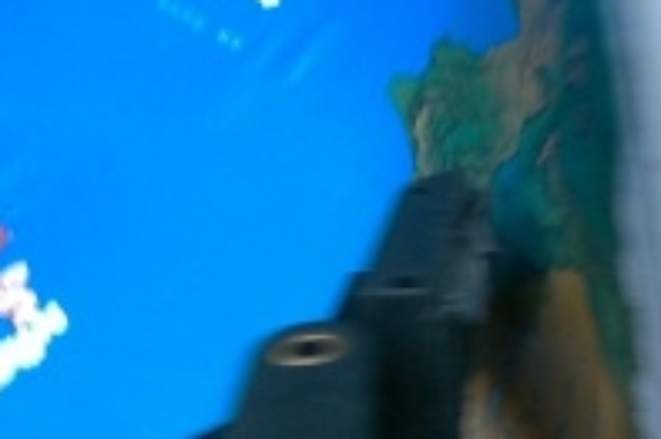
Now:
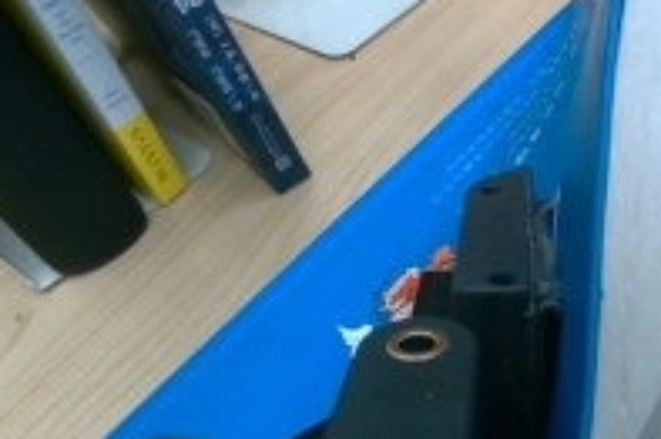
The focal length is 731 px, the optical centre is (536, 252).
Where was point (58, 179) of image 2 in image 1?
out of view
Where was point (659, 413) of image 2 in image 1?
moved
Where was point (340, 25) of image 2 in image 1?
out of view
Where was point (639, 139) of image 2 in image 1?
moved
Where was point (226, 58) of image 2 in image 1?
out of view
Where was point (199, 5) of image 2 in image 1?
out of view
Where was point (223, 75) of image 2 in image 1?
out of view
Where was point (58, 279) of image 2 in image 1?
out of view
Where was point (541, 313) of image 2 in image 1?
on the gripper
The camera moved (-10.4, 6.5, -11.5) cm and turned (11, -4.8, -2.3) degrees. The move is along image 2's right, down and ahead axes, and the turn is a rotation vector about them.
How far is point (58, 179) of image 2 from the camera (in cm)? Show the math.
Same point in image 1: out of view, so can't triangulate
Depth by eye ≈ 24.7 cm
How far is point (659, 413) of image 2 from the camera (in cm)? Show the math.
Same point in image 1: it moved, so can't triangulate
Depth by eye ≈ 7.7 cm
